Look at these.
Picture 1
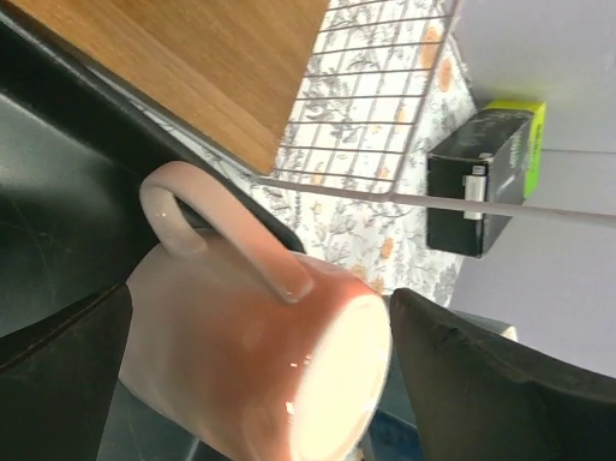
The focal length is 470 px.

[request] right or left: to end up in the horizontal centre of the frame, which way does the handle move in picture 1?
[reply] right
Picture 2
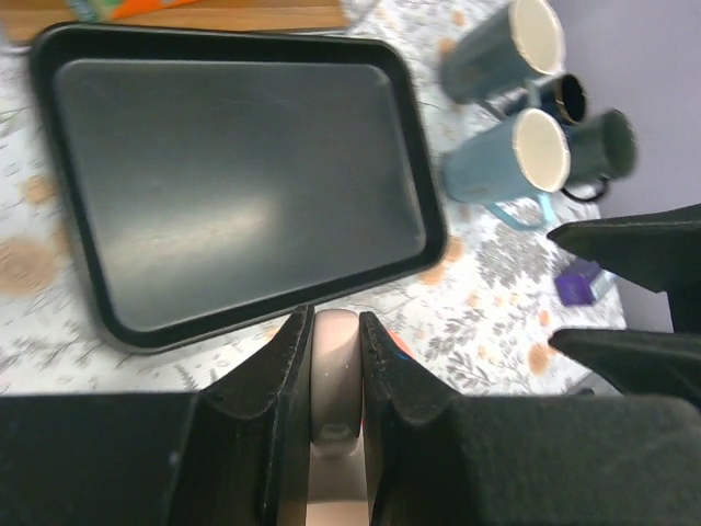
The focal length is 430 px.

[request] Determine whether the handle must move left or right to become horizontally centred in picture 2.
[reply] left
